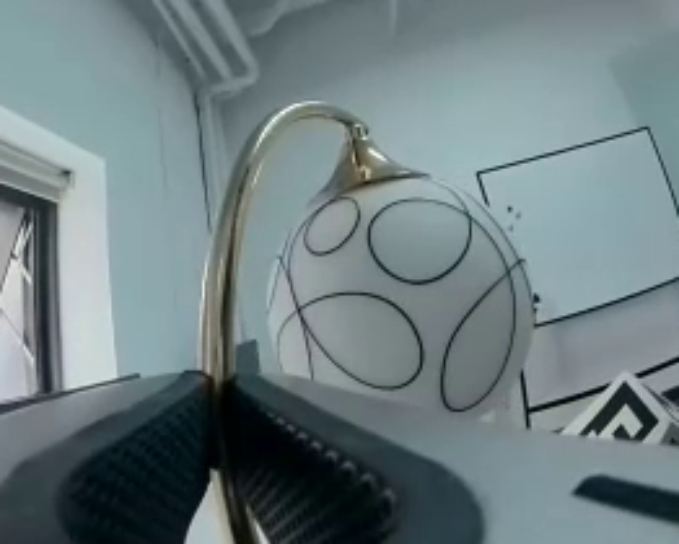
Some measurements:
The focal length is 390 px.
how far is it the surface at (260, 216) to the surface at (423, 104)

approx. 1.28 metres

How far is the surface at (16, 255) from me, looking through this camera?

approx. 1.03 metres

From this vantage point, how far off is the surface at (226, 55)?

approx. 2.23 metres

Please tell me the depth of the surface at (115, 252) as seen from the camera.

approx. 1.14 metres

